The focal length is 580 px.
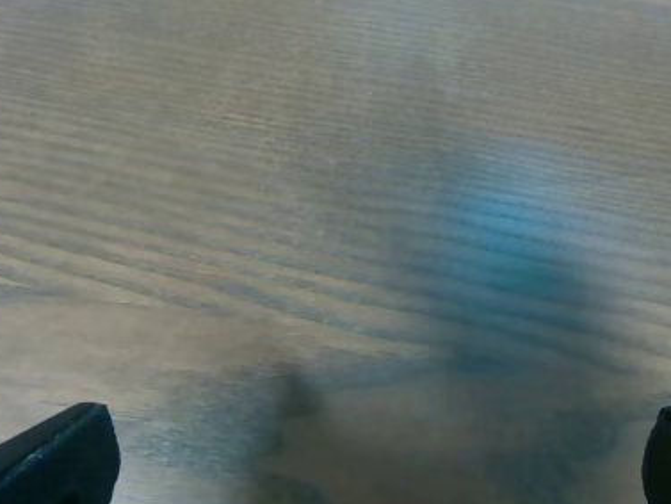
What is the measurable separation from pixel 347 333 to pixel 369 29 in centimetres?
13.7

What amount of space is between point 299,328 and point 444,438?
0.185 ft

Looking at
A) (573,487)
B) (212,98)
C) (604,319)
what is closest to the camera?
(573,487)

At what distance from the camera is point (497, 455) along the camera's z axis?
171mm

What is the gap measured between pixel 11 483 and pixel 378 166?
0.541ft

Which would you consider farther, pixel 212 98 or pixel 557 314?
pixel 212 98

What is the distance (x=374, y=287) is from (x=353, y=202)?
3.4 cm

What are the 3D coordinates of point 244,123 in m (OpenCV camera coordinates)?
(-0.035, -0.050, 0.226)

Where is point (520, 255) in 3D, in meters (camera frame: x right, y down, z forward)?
(0.065, 0.001, 0.199)

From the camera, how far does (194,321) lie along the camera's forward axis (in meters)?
0.192

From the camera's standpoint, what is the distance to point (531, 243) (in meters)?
0.201

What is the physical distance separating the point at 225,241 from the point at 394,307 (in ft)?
0.207

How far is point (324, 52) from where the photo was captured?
0.795 ft

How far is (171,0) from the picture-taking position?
257 millimetres

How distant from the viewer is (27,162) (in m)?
0.220

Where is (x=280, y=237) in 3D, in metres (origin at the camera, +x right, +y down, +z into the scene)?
(-0.019, -0.005, 0.204)

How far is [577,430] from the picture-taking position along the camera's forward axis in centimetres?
17.3

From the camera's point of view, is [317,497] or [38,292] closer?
[317,497]

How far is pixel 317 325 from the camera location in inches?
7.48

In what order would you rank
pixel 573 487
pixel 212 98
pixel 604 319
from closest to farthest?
pixel 573 487 → pixel 604 319 → pixel 212 98

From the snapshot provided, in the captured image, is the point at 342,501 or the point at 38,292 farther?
the point at 38,292

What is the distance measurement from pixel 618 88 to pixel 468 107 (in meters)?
0.066

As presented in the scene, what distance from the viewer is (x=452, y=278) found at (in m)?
0.196
